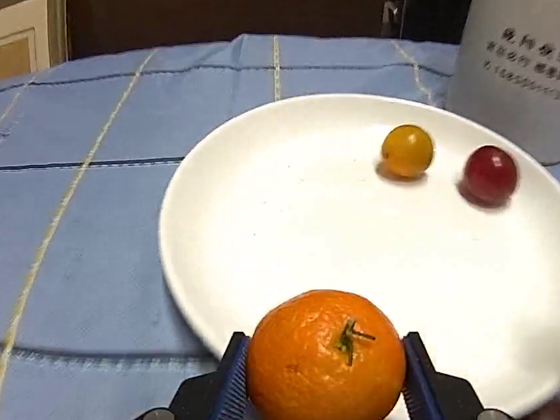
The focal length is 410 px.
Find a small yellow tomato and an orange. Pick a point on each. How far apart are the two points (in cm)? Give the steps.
Small yellow tomato: at (409, 146), depth ≈ 26.4 cm
Orange: at (324, 364), depth ≈ 9.5 cm
Difference in the image plane ≈ 11.0 cm
Depth difference = 26.4 - 9.5 = 16.9 cm
Distance = sqrt(difference in the image plane^2 + depth difference^2) = sqrt(11.0^2 + 16.9^2) = 20.2 cm
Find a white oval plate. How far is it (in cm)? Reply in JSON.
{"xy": [280, 206], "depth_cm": 25.4}
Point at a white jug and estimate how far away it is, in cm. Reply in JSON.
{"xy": [537, 36], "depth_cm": 26.1}
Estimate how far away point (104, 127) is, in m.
0.319
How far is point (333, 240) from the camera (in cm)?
23.9
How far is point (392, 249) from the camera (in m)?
0.238
